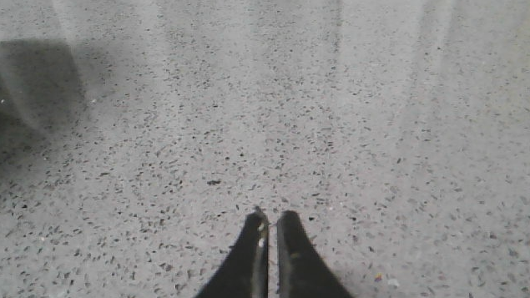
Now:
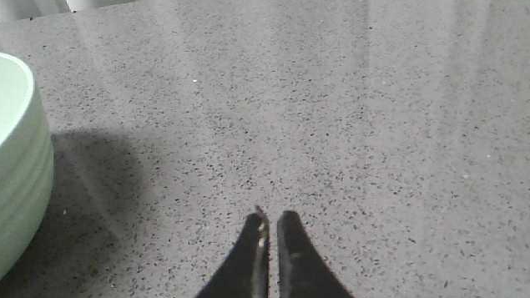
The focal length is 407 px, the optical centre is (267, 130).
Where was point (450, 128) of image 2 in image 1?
[414, 48]
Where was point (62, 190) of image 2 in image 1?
[2, 84]
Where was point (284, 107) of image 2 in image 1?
[250, 29]
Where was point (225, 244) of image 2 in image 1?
[175, 128]
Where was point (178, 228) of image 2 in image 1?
[125, 115]
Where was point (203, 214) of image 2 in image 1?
[154, 106]
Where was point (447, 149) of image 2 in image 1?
[410, 62]
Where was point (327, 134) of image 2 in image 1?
[291, 50]
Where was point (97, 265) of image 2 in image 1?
[31, 142]
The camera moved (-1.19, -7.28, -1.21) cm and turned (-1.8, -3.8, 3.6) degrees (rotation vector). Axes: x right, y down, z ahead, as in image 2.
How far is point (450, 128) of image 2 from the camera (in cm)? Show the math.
Match in image 1: (414, 48)
Lens distortion: small
Corrected for the turn = (414, 48) rotated by (1.8, 3.8, -3.6) degrees = (440, 22)
Shift in y = 22 − 128 = -106 px
Pixels from centre = 22 − 130 = -108 px
Depth = (focal length × move down − pixels from centre × move ahead) / shift = (407 × (-7.28) − (-108) × (-1.21)) / (-106) = (-2962.96 − 130.68) / (-106) = -3093.64 / (-106) = 29.2 cm
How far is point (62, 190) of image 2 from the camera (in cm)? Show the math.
Match in image 1: (2, 84)
Lens distortion: small
Corrected for the turn = (2, 84) rotated by (1.8, 3.8, -3.6) degrees = (35, 88)
Shift in y = 88 − 190 = -102 px
Pixels from centre = 88 − 130 = -42 px
Depth = (focal length × move down − pixels from centre × move ahead) / shift = (407 × (-7.28) − (-42) × (-1.21)) / (-102) = (-2962.96 − 50.82) / (-102) = -3013.78 / (-102) = 29.5 cm
